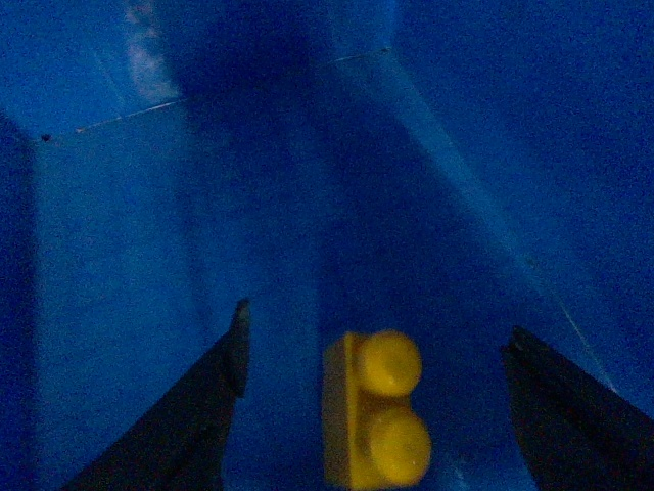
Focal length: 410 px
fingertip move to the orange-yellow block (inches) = right by 0.3, down by 2.5, forward by 0.7
